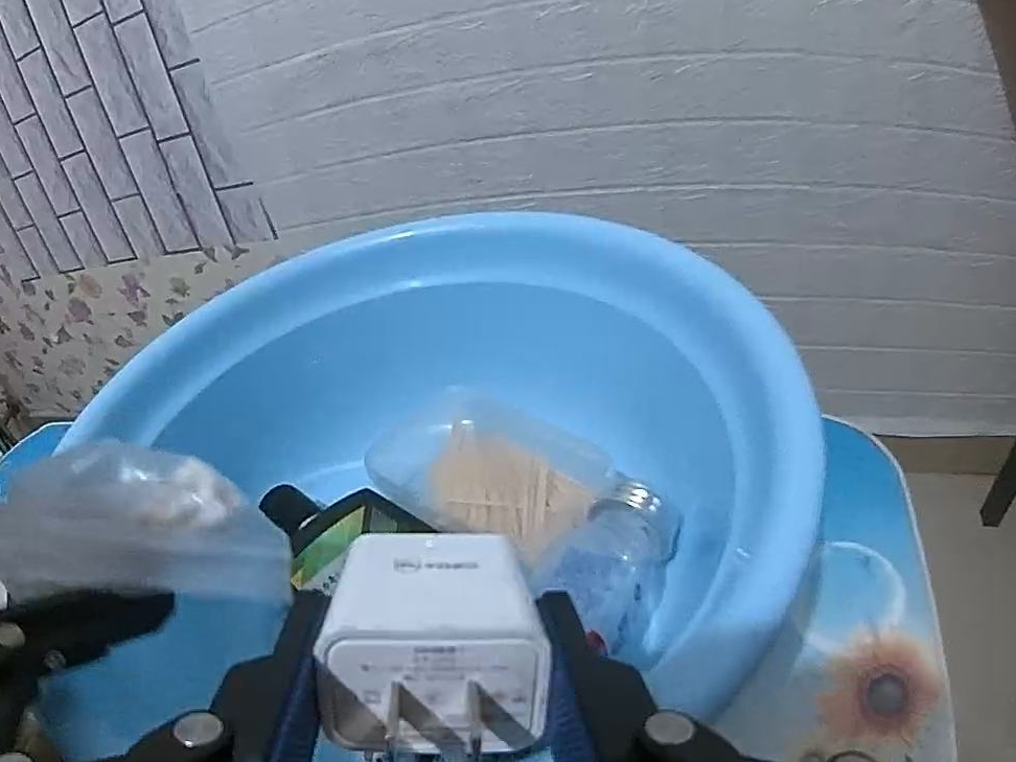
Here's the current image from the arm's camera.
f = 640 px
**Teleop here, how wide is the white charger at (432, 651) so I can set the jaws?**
Around 3.8 centimetres.

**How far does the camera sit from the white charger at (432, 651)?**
Around 9.8 centimetres.

